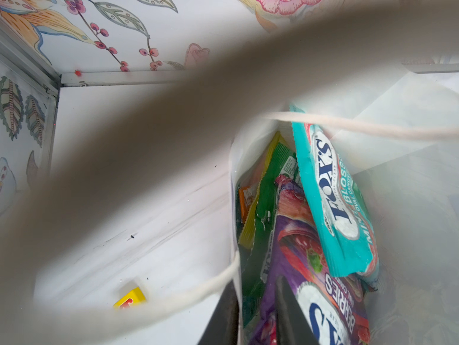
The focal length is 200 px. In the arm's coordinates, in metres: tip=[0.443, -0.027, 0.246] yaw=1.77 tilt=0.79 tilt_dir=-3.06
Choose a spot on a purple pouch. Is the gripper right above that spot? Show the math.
Purple pouch: at (329, 298)
Going straight down, the gripper lands at: (250, 278)
Offset right in the picture ≈ 0.050 m
Offset up in the picture ≈ -0.011 m
Picture right, in the arm's axes = (cos(yaw), sin(yaw)) = (cos(1.77), sin(1.77)) = (-0.198, 0.980)
Picture up, in the arm's axes = (-sin(yaw), cos(yaw)) = (-0.980, -0.198)
Move = offset right × picture right + offset up × picture up = 0.050 × (-0.198, 0.980) + (-0.011) × (-0.980, -0.198) = (0.001, 0.051) m
New position = tip + move = (0.443, -0.027) + (0.001, 0.051) = (0.444, 0.024) m
Length of the move = √(0.001² + 0.051²) = 0.051 m
Lined up (within 0.02 m)? 0.051 ≥ 0.02, so no
